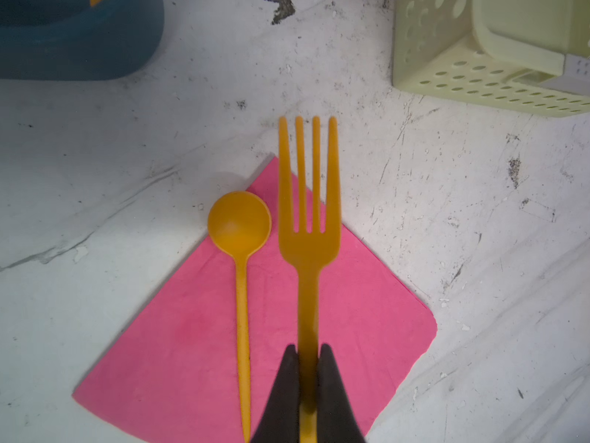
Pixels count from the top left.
Q1. Which side of the pink paper napkin at (191, 345) would you tap to send it toward the middle of the picture, right or left?
A1. Left

Q2. Would pulling the pink paper napkin at (191, 345) to the left bring it closer to the centre of the photo?
A2. No

